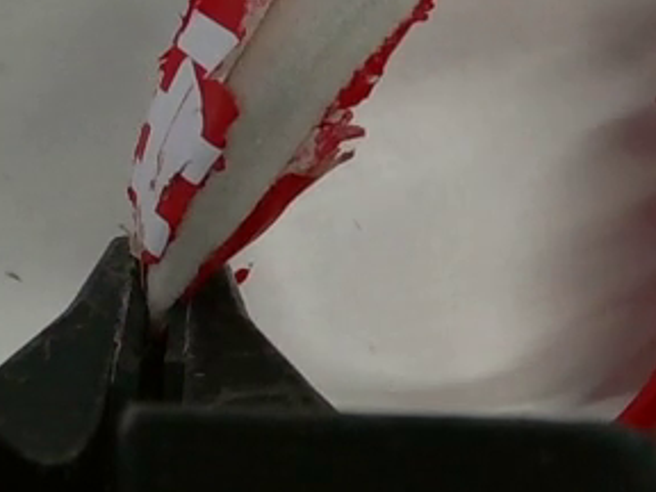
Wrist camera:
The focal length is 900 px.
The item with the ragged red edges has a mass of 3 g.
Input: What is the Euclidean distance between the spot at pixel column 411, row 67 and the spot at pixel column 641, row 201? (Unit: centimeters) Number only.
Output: 6.5
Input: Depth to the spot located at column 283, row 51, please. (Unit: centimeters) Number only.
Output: 9.5
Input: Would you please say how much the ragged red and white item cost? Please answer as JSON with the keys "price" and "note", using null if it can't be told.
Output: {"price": null, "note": "The price can't be told from the photo."}
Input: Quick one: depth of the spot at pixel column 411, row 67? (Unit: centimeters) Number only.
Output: 19.8
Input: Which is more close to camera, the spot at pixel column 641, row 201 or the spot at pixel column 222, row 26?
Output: spot at pixel column 222, row 26
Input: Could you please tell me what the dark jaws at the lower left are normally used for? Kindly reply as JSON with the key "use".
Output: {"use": "gripping and holding objects"}
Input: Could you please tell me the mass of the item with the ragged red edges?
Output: 3 g
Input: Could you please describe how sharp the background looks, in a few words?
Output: Blurry and out of focus.
